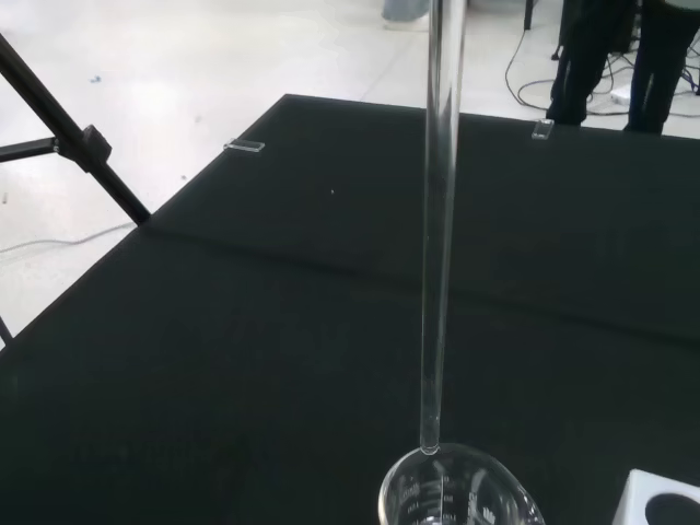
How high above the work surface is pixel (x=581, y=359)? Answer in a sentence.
Relative to the work surface, the height of pixel (x=581, y=359) is 0.0 centimeters.
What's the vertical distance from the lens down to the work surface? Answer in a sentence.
The lens's height over the work surface is 37.8 centimeters.
